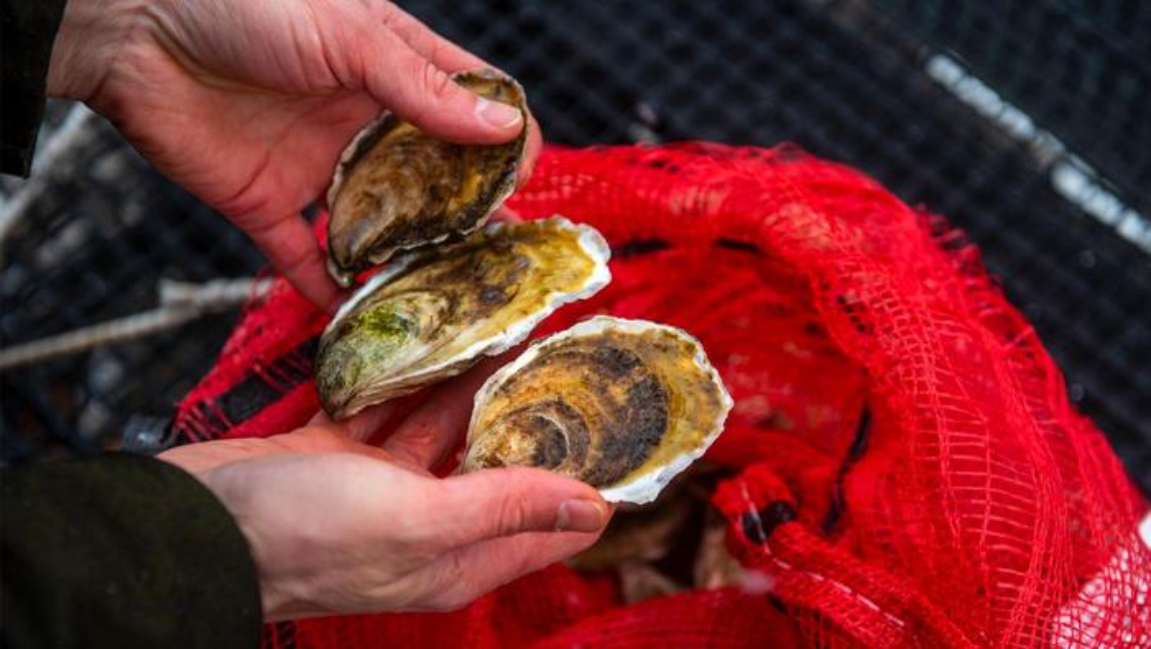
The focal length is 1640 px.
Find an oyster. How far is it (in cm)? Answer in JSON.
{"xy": [454, 309], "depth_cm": 43.1}
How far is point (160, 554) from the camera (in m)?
0.352
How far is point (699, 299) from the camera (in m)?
0.481
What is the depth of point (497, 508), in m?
0.369
